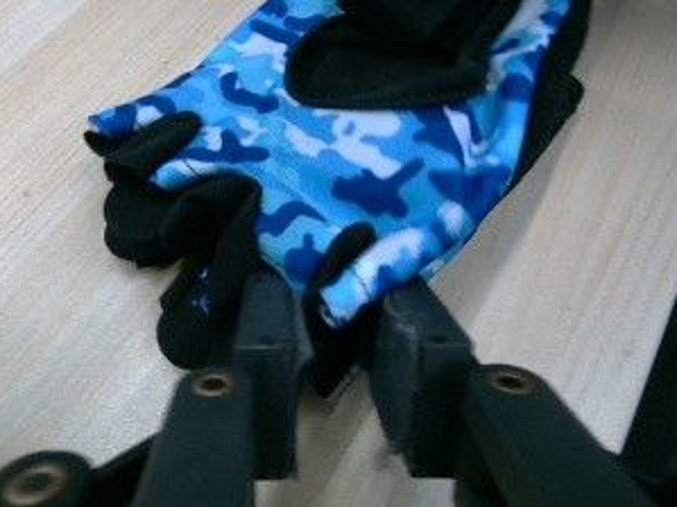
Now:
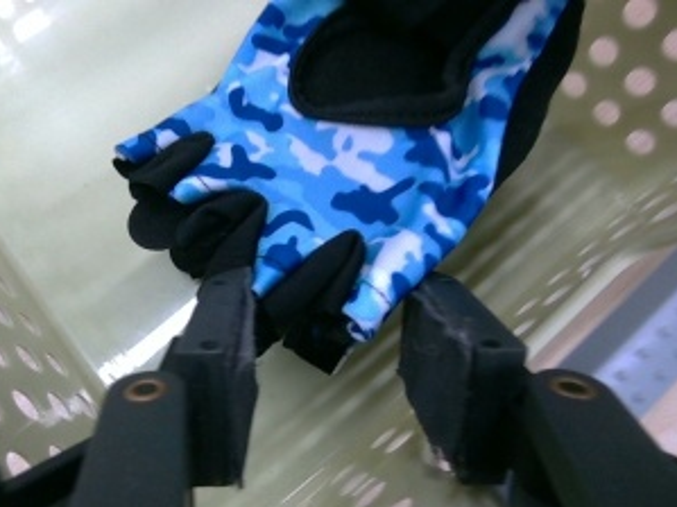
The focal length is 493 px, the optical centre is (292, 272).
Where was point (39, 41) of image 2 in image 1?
out of view
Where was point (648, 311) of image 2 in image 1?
out of view
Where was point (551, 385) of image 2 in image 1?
on the gripper
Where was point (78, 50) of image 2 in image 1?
out of view
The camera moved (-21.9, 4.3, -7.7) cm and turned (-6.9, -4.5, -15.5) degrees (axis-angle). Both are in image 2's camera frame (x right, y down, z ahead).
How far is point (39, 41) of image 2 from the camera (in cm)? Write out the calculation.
Same point in image 1: out of view, so can't triangulate
Depth by eye: about 19.8 cm
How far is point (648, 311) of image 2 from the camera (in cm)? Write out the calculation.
Same point in image 1: out of view, so can't triangulate
Depth by eye: about 9.0 cm
